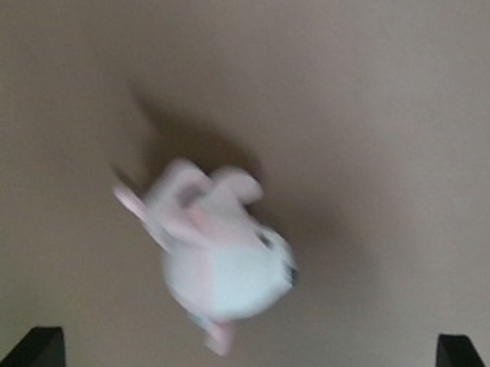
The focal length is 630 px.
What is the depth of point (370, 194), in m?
0.69
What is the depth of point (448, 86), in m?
0.62
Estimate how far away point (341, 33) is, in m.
0.59
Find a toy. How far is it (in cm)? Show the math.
Pixel: (229, 265)
Edge pixels: (172, 162), (256, 312)
Size in pixels = sqrt((256 - 172)**2 + (312 - 162)**2) = 172 px
Actual size ~ 19.4 cm
Depth = focal length * actual size / size in pixels = 630 * 19.4 / 172 = 71.1 cm
